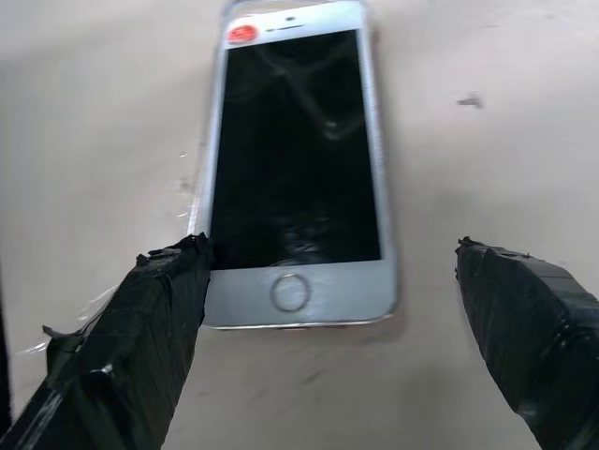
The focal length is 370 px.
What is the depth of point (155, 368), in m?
0.065
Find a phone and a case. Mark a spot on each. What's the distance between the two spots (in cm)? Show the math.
Phone: pixel (295, 164), depth: about 12.1 cm
Case: pixel (197, 191), depth: about 12.7 cm
Difference in the image plane: about 3.5 cm
Depth difference = 12.7 - 12.1 = 0.6 cm
Distance = sqrt(difference in the image plane^2 + depth difference^2) = sqrt(3.5^2 + 0.6^2) = 3.6 cm
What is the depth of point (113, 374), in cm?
5.5
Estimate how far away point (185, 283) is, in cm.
8.2
